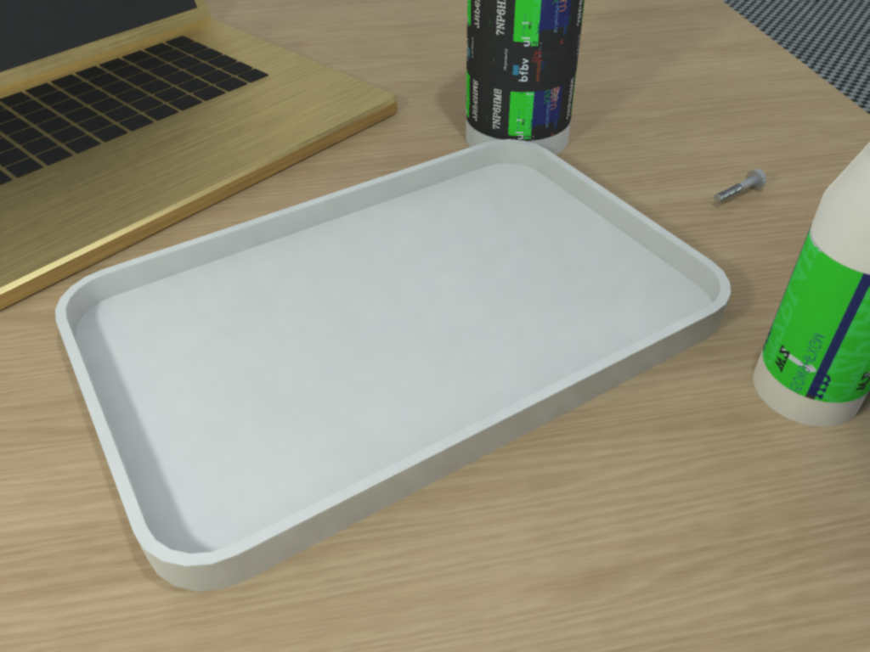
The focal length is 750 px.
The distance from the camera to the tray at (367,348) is 34.7 cm.
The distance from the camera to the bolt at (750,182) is 43.7 cm.
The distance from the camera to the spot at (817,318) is 28.2 cm.
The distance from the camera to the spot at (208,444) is 30.7 cm.
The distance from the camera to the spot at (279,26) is 64.5 cm.
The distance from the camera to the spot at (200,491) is 29.0 cm.
